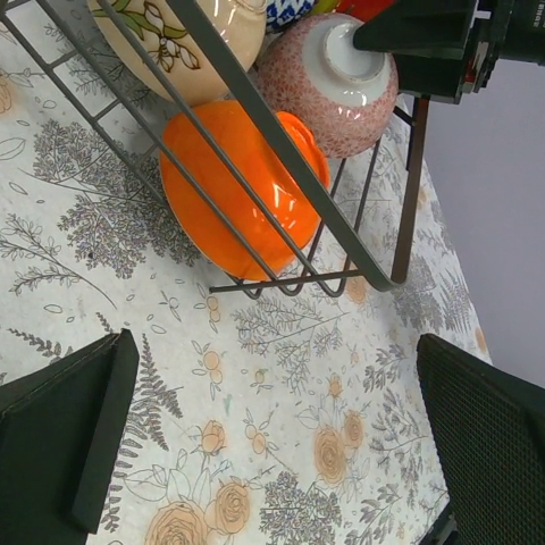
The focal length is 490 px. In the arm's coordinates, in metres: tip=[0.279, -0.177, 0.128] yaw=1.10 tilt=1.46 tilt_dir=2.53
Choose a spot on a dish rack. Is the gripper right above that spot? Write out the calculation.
Dish rack: pixel (198, 25)
Spot straight below the gripper: (68, 405)
Offset right in the image ≈ -0.040 m, ignoring height (the point only appears right of the landing spot because of the viewpoint)
Offset up in the image ≈ 0.116 m
Image right, in the arm's axes = (cos(yaw), sin(yaw)) = (cos(1.10), sin(1.10)) = (0.454, 0.891)
Image up, in the arm's axes = (-sin(yaw), cos(yaw)) = (-0.891, 0.454)
Move = offset right · image right + offset up · image up = -0.040 · (0.454, 0.891) + 0.116 · (-0.891, 0.454) = (-0.122, 0.017) m
New position = tip + move = (0.279, -0.177) + (-0.122, 0.017) = (0.157, -0.160) m
Distance to move = √((-0.122)² + 0.017²) = 0.123 m
Lined up (within 0.02 m)? 0.123 ≥ 0.02, so no
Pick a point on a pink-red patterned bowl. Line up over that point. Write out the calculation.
Pink-red patterned bowl: pixel (328, 82)
Spot straight below the gripper: (68, 405)
Offset right in the image ≈ 0.098 m
Offset up in the image ≈ 0.240 m
Image right, in the arm's axes = (cos(yaw), sin(yaw)) = (cos(1.10), sin(1.10)) = (0.454, 0.891)
Image up, in the arm's axes = (-sin(yaw), cos(yaw)) = (-0.891, 0.454)
Move = offset right · image right + offset up · image up = 0.098 · (0.454, 0.891) + 0.240 · (-0.891, 0.454) = (-0.169, 0.196) m
New position = tip + move = (0.279, -0.177) + (-0.169, 0.196) = (0.110, 0.019) m
Distance to move = √((-0.169)² + 0.196²) = 0.259 m
Lined up before the move (within 0.02 m)? 0.259 ≥ 0.02, so no
